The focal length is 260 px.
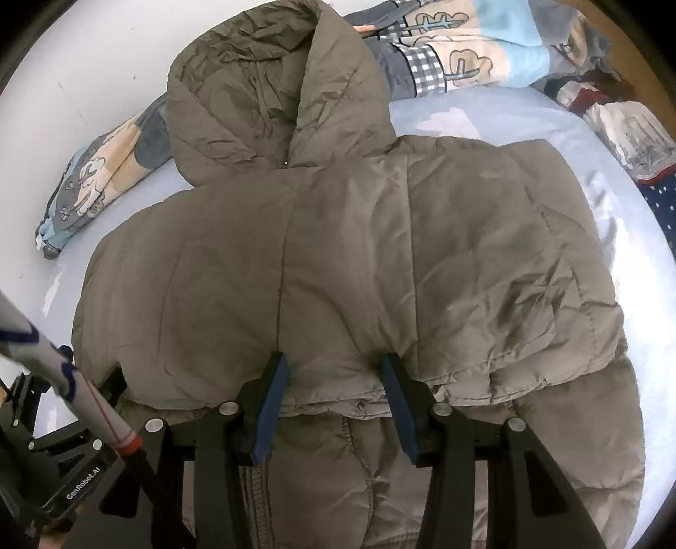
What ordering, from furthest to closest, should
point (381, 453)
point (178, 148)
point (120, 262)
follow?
point (178, 148) > point (120, 262) > point (381, 453)

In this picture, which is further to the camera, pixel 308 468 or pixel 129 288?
pixel 129 288

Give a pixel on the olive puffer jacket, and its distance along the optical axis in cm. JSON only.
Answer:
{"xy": [347, 262], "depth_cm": 13.0}

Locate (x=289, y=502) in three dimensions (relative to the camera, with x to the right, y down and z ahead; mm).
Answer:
(-23, 112, 104)

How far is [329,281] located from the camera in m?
0.128

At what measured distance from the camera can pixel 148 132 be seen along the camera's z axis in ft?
1.173

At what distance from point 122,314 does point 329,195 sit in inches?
6.50

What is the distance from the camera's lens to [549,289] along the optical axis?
0.325 ft

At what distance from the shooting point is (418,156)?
0.472 ft

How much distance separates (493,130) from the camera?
0.850 feet

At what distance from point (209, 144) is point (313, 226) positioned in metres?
0.209

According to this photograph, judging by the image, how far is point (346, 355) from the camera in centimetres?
11.7

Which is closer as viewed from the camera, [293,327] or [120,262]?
[293,327]

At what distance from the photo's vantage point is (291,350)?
121 millimetres

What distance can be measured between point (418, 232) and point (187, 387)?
14.8cm

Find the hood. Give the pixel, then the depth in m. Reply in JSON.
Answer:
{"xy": [270, 93], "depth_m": 0.270}

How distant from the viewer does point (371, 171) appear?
5.73 inches

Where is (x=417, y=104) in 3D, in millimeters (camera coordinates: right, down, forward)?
(131, -293, 312)

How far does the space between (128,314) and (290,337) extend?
0.122 m
